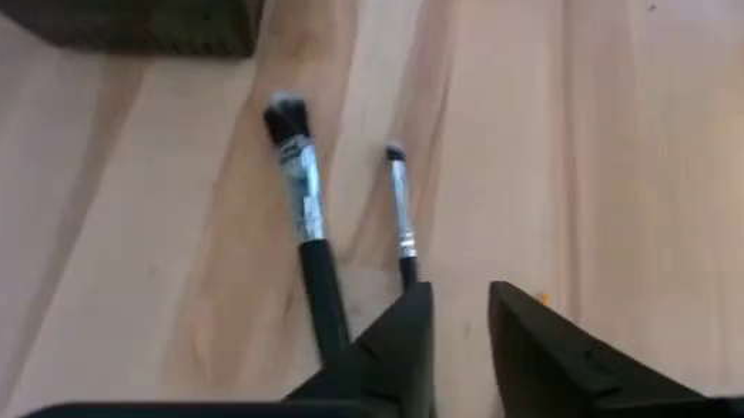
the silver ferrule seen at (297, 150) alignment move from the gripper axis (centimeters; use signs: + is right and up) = (-6, 2)
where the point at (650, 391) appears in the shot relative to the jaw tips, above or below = below
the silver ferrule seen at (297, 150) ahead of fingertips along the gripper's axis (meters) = 0.09
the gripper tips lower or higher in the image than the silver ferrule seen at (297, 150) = lower
